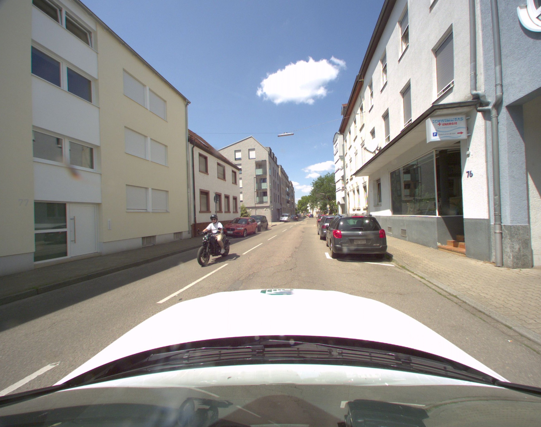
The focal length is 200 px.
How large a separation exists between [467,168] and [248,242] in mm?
8971

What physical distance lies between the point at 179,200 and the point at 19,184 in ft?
24.0

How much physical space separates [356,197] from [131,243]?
17.8 metres

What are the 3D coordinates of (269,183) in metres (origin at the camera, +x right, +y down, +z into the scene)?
(-0.96, -5.82, 40.81)

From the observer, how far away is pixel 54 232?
280 inches

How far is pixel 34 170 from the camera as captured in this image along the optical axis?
6.39 metres

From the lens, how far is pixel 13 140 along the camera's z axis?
5.95 metres

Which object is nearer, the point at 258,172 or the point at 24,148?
the point at 24,148

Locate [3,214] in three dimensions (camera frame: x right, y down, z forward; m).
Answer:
(-7.63, 0.07, 5.70)

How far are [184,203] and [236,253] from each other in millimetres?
7941

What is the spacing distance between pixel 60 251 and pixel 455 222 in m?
13.8

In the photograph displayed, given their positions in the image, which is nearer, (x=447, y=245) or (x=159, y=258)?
(x=447, y=245)

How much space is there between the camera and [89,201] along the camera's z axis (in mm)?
8156

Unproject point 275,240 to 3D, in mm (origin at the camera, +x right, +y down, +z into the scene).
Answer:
(71, 1567, 11336)

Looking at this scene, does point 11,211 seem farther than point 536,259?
Yes

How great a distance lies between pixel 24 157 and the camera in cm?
615

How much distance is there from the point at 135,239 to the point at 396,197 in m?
13.4

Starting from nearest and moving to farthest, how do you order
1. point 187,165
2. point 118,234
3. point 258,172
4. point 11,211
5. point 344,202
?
1. point 11,211
2. point 118,234
3. point 187,165
4. point 344,202
5. point 258,172

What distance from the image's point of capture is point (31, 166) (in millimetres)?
6301

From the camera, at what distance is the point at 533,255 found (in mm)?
4716

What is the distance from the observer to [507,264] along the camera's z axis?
4.62 m

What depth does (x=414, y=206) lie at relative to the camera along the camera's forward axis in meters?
9.15

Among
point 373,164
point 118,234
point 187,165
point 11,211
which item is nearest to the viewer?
point 11,211
